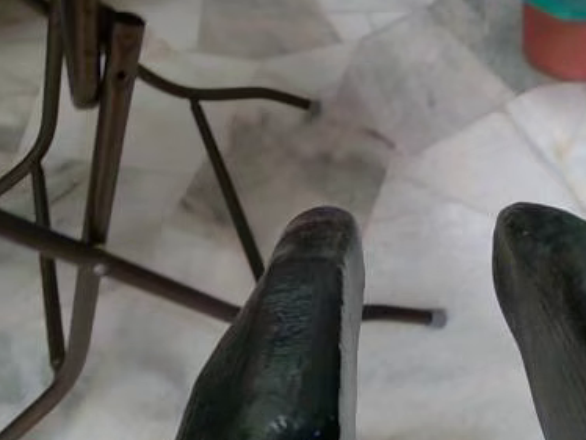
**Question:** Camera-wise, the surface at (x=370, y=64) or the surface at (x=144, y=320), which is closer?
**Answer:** surface at (x=144, y=320)

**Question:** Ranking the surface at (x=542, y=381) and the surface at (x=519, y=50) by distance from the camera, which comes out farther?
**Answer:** surface at (x=519, y=50)

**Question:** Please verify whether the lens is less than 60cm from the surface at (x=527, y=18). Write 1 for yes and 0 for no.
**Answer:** 0

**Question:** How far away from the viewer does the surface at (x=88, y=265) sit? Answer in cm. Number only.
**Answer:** 64.1

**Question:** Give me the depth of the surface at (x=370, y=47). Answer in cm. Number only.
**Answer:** 121.6

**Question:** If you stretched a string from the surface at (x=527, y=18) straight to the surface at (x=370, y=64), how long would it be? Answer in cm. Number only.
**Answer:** 30.5

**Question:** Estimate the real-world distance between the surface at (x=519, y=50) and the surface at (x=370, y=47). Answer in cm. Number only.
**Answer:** 29.1

